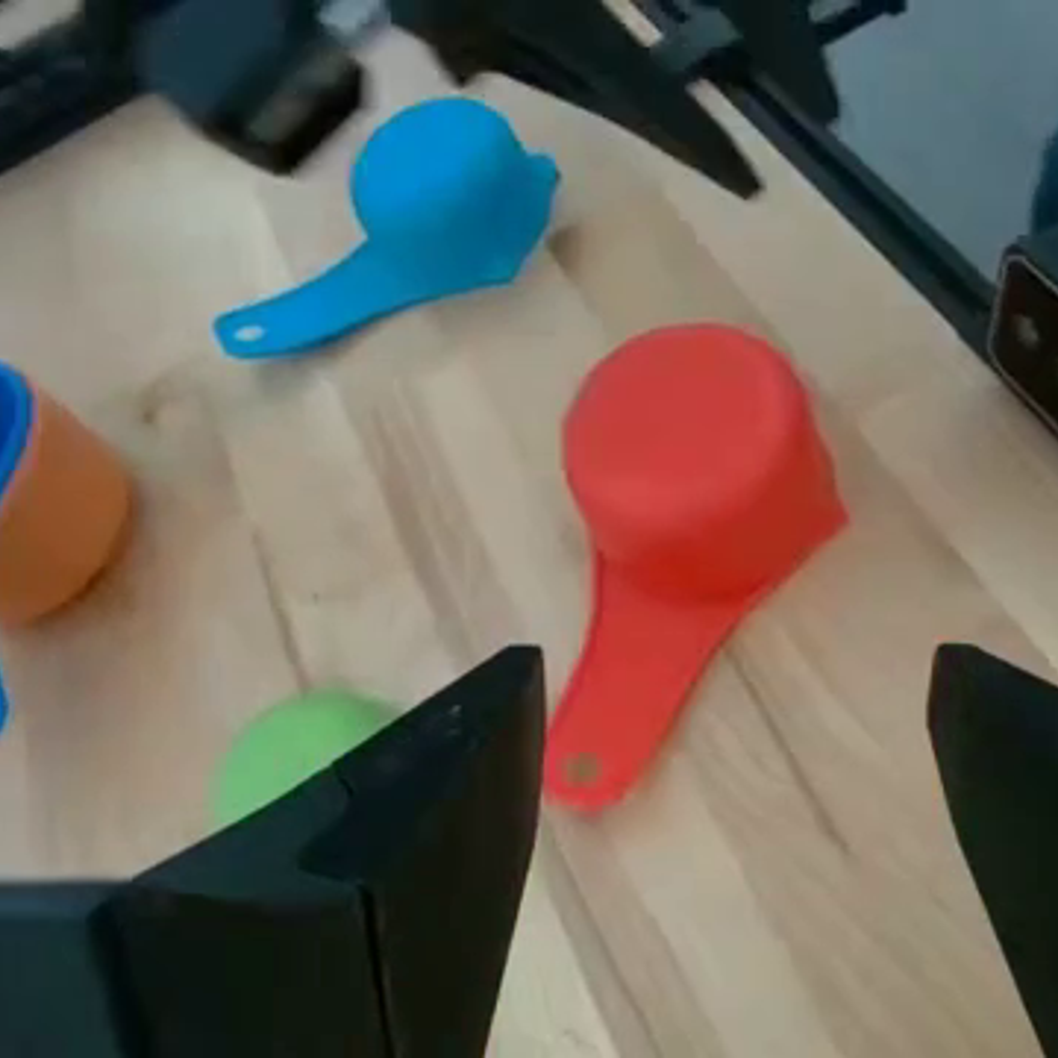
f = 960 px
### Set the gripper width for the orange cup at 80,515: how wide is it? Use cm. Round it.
5cm

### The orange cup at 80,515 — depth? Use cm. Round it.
32cm

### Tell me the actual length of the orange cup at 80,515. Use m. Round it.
0.07m

